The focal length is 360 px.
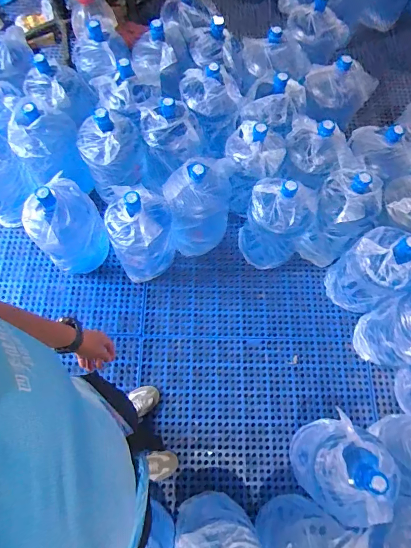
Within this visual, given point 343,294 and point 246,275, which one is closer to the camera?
point 343,294

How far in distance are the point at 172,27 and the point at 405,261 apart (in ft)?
4.931

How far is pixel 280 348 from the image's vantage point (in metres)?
1.622

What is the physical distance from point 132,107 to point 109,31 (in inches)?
19.28

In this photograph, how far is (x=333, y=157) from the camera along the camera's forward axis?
1446mm

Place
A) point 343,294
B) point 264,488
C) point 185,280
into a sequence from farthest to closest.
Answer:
point 185,280 > point 343,294 > point 264,488

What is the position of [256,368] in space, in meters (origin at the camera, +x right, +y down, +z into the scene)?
(0.224, 0.416, 1.593)

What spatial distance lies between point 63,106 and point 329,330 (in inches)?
61.18

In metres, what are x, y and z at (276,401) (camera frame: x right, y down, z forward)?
(0.303, 0.545, 1.542)

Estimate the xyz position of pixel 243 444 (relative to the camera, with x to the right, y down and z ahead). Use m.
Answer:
(0.155, 0.701, 1.490)

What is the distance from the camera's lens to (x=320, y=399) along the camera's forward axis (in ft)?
5.055

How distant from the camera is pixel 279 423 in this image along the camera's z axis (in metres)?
1.507

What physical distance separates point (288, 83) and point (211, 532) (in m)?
1.684

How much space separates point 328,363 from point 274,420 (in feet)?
1.130

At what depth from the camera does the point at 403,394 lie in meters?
1.469

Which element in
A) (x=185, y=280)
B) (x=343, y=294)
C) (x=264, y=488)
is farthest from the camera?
(x=185, y=280)

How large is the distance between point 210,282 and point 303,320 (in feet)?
1.526

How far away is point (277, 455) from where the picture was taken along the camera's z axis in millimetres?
1466

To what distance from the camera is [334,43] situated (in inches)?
71.86

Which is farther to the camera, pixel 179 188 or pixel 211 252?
pixel 211 252

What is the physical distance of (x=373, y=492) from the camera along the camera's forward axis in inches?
41.08

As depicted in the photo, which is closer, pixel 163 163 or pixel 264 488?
pixel 264 488

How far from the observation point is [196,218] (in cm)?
145.1
